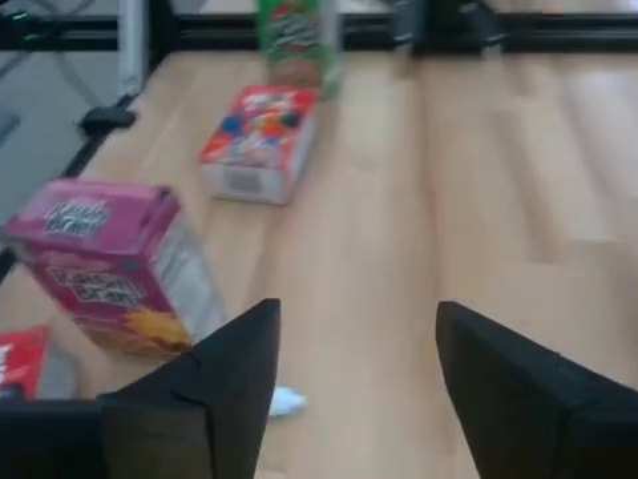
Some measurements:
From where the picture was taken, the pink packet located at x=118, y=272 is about 20.2 cm away.
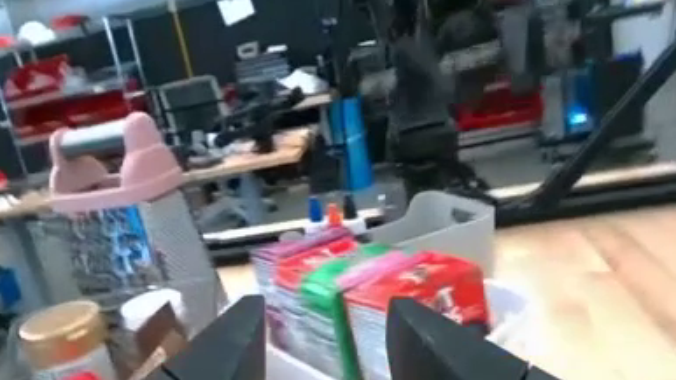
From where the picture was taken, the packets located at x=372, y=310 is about 30.9 cm away.
